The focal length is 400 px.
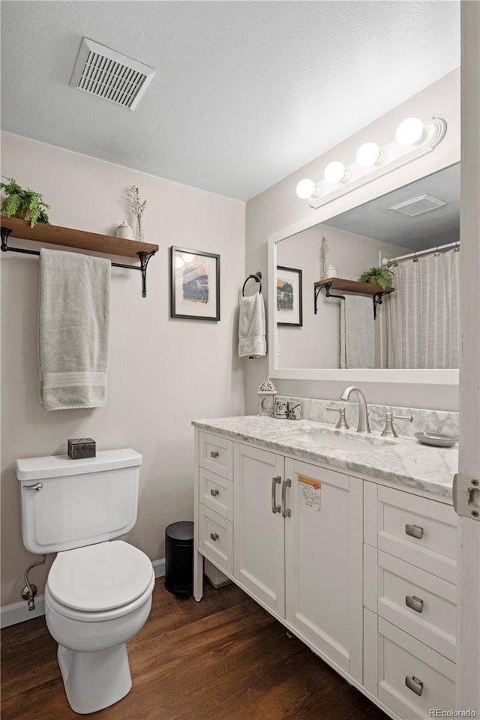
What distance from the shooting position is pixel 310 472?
141 cm

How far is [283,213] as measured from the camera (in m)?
2.40

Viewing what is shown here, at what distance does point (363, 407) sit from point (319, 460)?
536 millimetres

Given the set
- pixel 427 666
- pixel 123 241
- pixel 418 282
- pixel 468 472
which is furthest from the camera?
pixel 123 241

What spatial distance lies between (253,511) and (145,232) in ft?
5.37

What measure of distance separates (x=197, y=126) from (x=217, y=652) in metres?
2.36

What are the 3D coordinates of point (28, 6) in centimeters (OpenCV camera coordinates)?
(-68, -113, 128)

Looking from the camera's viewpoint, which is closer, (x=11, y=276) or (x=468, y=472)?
(x=468, y=472)

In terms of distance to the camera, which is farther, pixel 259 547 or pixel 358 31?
pixel 259 547

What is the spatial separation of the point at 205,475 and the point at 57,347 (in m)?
0.97

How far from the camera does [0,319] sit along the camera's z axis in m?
1.90

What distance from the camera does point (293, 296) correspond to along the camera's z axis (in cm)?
230

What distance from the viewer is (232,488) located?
1841 mm

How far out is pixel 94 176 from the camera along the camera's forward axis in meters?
2.16

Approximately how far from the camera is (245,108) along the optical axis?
1.78 m

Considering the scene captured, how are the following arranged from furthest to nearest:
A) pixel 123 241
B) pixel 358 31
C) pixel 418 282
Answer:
pixel 123 241 > pixel 418 282 > pixel 358 31

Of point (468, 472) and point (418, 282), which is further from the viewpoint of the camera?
point (418, 282)

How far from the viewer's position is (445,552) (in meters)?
1.00

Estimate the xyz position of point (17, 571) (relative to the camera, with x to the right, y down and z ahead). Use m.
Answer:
(-1.07, 1.02, 1.93)

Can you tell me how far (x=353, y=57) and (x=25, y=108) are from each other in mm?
1395

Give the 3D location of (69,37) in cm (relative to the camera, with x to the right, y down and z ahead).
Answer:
(-60, -113, 140)

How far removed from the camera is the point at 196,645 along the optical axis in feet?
5.70

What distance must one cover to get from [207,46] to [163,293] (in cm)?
124
